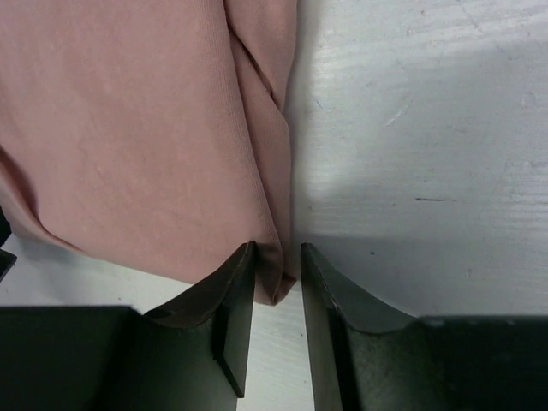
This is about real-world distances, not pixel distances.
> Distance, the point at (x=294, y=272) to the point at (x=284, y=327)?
approximately 37 mm
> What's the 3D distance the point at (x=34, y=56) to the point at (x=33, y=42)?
approximately 7 mm
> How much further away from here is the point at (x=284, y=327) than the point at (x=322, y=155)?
approximately 41 mm
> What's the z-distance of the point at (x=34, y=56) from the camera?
approximately 179 mm
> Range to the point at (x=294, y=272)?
approximately 156 mm
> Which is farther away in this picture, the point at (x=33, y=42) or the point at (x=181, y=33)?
the point at (x=33, y=42)
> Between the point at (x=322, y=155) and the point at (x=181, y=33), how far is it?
approximately 69 mm
